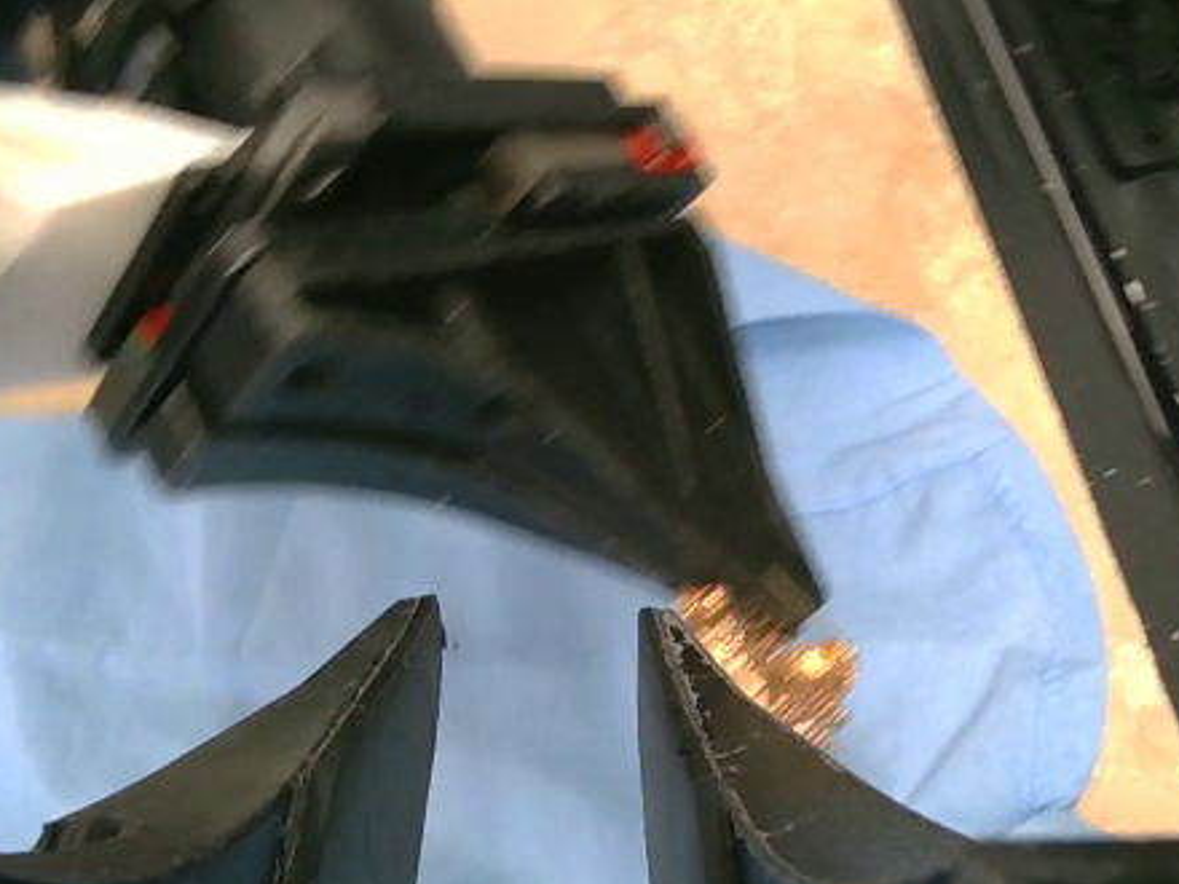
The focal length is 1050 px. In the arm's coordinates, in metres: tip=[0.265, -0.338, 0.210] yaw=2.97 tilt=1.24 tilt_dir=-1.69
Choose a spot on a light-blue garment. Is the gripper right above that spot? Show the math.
Light-blue garment: pixel (68, 622)
Where the gripper would land: (637, 771)
Offset right in the image ≈ -0.186 m
Offset up in the image ≈ 0.047 m
Image right, in the arm's axes = (cos(yaw), sin(yaw)) = (cos(2.97), sin(2.97)) = (-0.985, 0.171)
Image up, in the arm's axes = (-sin(yaw), cos(yaw)) = (-0.171, -0.985)
Move = offset right * image right + offset up * image up = -0.186 * (-0.985, 0.171) + 0.047 * (-0.171, -0.985) = (0.175, -0.078) m
Goal = tip + move = (0.265, -0.338) + (0.175, -0.078) = (0.440, -0.416) m
Distance to move = sqrt(0.175^2 + (-0.078)^2) = 0.192 m
Lined up (within 0.02 m)? 0.192 >= 0.02, so no
